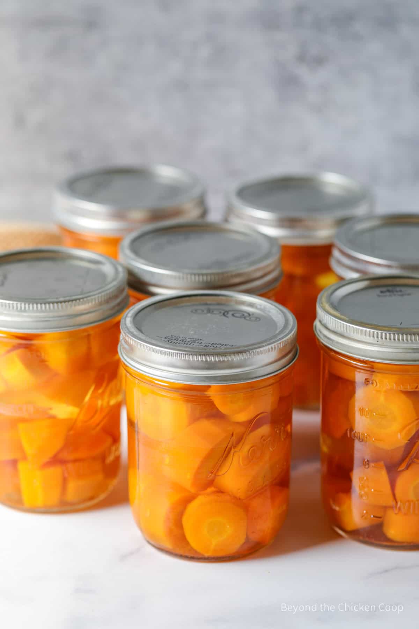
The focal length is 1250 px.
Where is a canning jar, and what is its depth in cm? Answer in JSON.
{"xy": [208, 421], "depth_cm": 63.0}
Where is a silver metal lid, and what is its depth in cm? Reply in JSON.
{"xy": [208, 337], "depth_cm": 64.9}
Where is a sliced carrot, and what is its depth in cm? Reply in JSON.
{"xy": [162, 514], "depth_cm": 65.6}
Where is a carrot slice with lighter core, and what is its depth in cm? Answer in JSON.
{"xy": [215, 525], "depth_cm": 64.5}
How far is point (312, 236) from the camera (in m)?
0.804
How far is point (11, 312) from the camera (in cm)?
66.8
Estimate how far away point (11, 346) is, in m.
0.675
